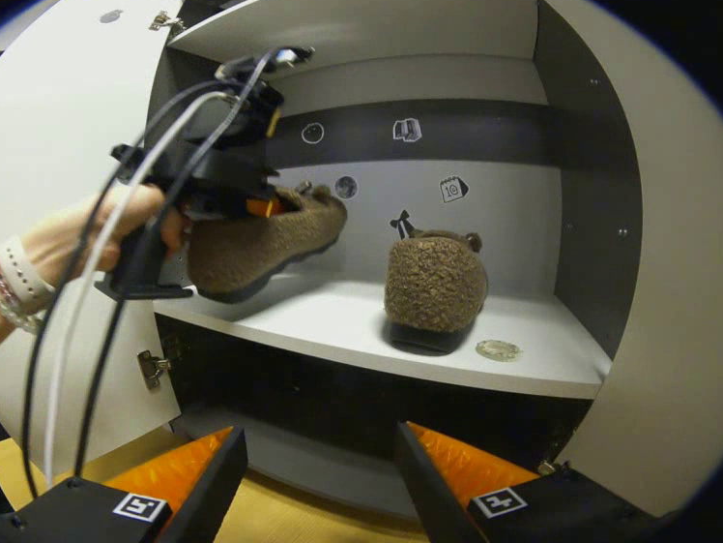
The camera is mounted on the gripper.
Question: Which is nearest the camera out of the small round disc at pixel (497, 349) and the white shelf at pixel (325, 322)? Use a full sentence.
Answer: In the comparison between the small round disc at pixel (497, 349) and the white shelf at pixel (325, 322), the closer to the camera is the small round disc.

